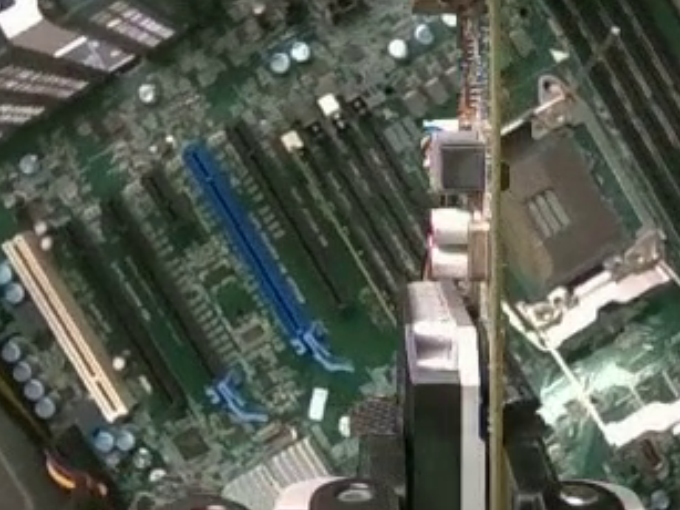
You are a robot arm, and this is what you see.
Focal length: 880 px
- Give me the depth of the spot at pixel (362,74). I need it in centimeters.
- 37 centimetres
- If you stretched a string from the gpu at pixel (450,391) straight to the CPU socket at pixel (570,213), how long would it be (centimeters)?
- 25 centimetres
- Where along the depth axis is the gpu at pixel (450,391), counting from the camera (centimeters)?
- 14 centimetres
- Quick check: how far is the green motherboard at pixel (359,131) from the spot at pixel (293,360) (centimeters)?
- 10 centimetres
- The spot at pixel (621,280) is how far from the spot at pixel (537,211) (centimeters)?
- 5 centimetres
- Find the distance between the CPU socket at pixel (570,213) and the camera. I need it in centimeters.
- 37 centimetres
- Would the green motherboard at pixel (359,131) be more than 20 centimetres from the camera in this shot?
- yep
